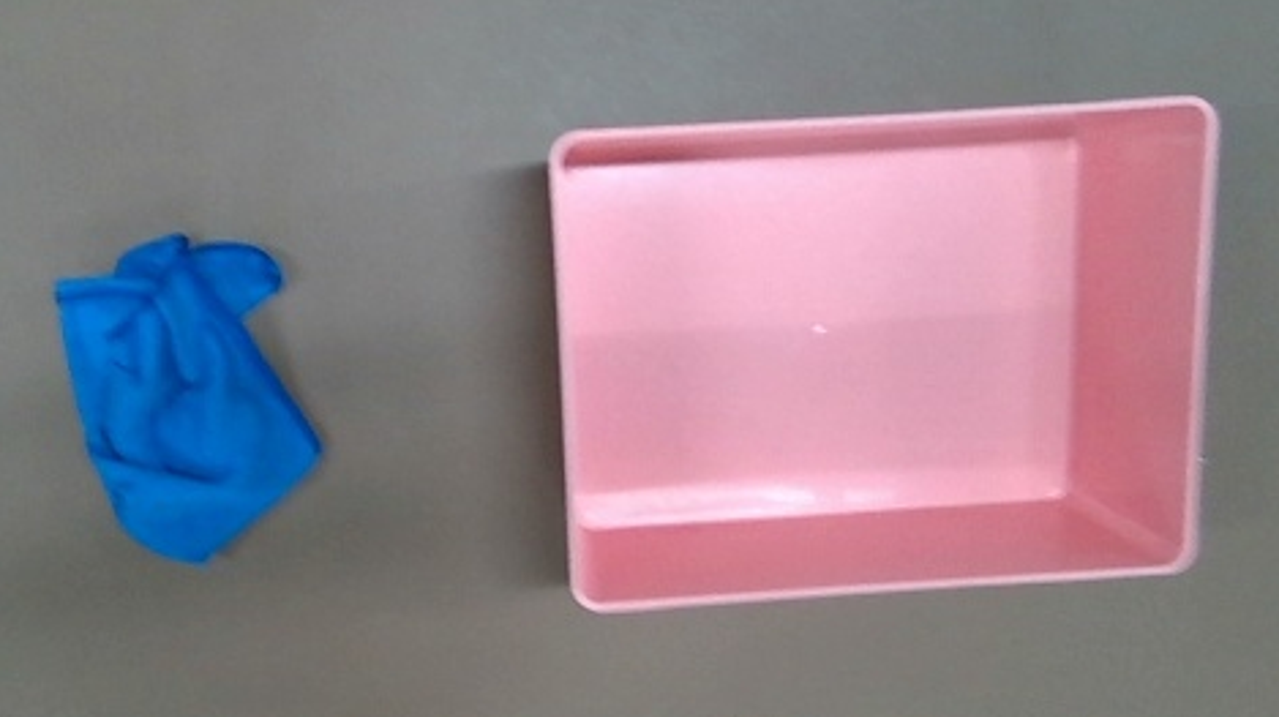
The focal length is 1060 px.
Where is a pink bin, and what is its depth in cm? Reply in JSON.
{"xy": [874, 353], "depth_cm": 61.6}
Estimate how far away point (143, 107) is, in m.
0.59
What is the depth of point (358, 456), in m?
0.63
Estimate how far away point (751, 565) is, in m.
0.58
